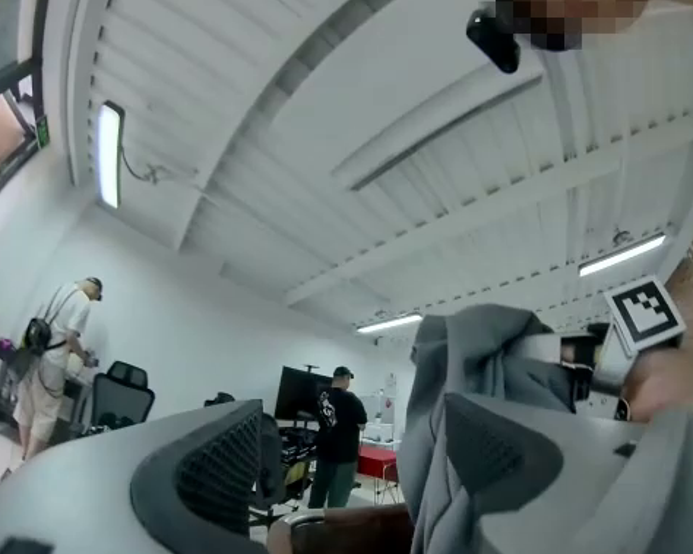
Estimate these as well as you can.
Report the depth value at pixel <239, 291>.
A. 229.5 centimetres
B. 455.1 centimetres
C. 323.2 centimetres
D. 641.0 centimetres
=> C. 323.2 centimetres
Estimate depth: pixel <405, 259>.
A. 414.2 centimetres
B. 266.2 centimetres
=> B. 266.2 centimetres
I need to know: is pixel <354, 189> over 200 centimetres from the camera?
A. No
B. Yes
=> A. No
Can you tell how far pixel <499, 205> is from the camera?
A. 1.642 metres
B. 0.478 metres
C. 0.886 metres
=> A. 1.642 metres
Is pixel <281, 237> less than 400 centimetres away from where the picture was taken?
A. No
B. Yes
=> B. Yes
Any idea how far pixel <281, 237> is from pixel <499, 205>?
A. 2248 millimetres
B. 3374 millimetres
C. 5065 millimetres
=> A. 2248 millimetres
